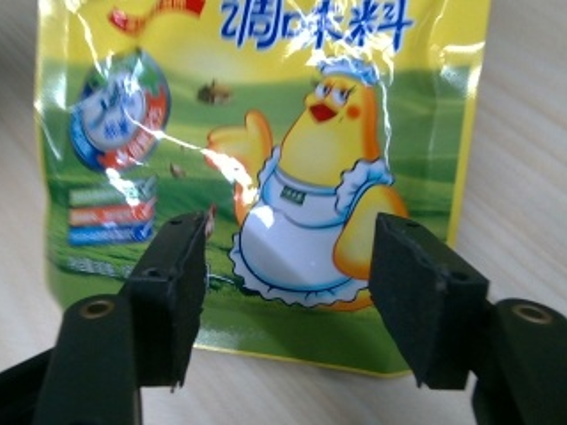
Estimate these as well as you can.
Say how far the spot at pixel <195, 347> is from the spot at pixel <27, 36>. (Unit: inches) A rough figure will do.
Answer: Around 8 inches.
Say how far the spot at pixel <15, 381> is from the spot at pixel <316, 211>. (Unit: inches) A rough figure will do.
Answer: Around 4 inches.
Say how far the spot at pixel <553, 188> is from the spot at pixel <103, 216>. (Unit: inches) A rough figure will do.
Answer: Around 7 inches.
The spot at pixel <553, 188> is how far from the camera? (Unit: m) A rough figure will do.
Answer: Estimated at 0.16 meters.
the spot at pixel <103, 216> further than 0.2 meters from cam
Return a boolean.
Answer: false
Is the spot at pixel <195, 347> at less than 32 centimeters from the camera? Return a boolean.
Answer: true
